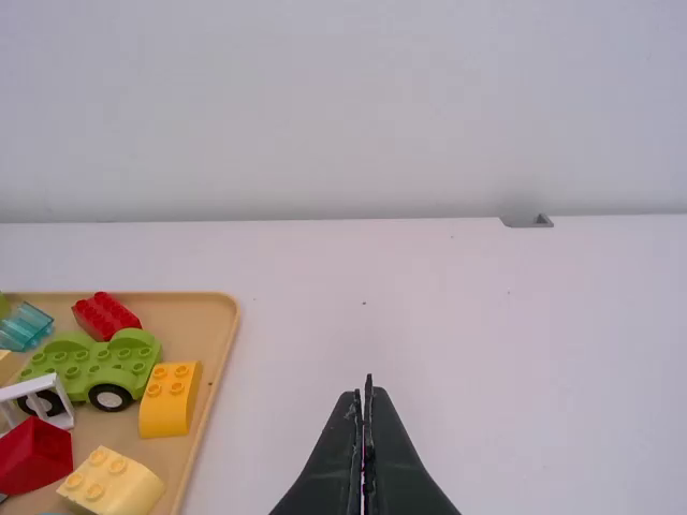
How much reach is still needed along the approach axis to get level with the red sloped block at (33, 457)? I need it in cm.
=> About 9.9 cm along the axis.
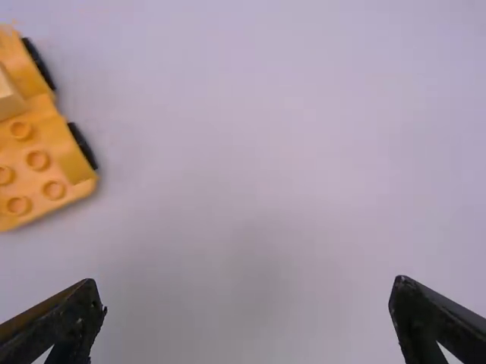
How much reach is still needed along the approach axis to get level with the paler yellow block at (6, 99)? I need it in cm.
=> About 5.8 cm along the axis.
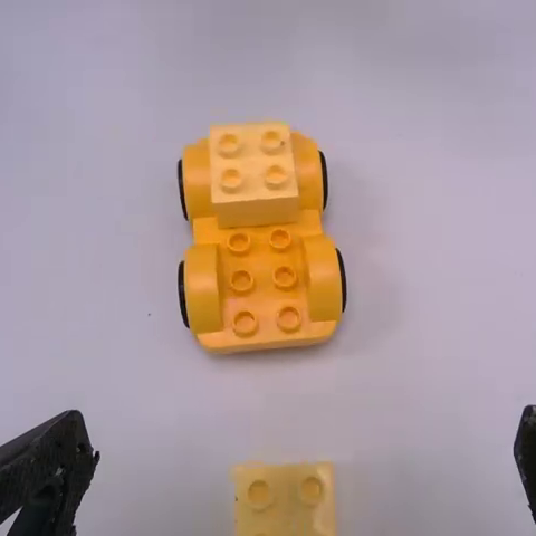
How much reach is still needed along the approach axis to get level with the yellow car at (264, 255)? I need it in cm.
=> About 8.5 cm along the axis.
